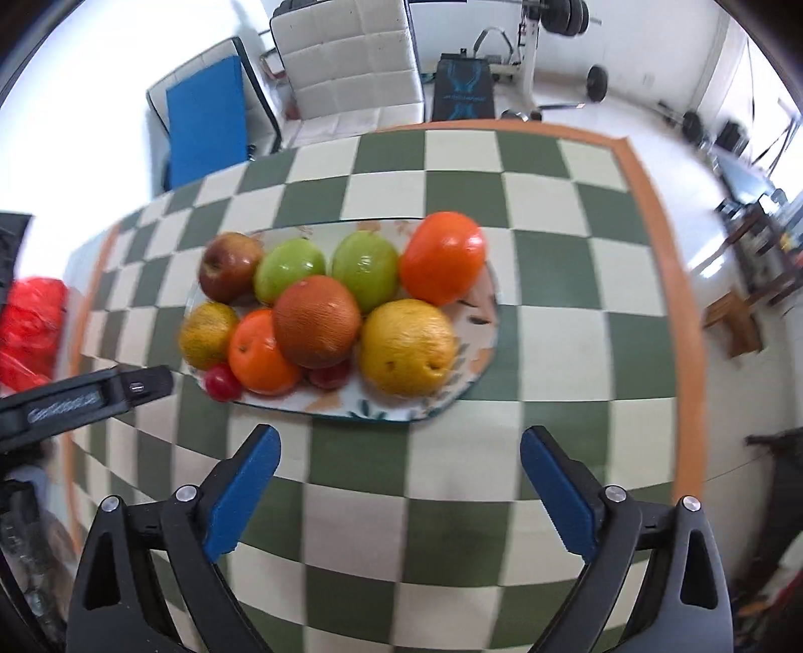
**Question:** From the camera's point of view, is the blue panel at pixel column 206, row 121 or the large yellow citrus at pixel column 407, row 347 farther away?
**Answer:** My answer is the blue panel.

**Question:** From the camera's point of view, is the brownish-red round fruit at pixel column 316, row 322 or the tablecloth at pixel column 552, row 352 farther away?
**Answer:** My answer is the tablecloth.

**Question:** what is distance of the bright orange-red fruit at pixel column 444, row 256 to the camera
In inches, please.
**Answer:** 6.9 in, roughly.

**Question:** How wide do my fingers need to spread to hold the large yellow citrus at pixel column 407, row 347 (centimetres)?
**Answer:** Maybe 5.8 cm.

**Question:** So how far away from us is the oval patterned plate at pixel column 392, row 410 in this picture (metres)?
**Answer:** That's 0.199 m.

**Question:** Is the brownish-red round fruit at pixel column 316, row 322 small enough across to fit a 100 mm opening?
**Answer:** yes

